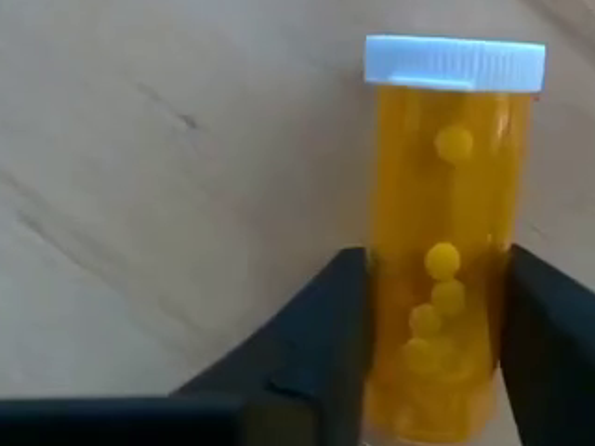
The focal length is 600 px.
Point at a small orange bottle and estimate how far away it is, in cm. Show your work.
Position in the image: (460, 84)
Edges: (454, 39), (454, 443)
Apparent span = 443 - 39 = 404 px
Actual span ≈ 6.4 cm
Depth = focal length · actual span / apparent span = 600 · 6.4 / 404 = 9.5 cm
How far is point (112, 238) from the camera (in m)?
0.10
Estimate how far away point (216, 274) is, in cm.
10.6
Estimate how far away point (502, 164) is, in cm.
9.1
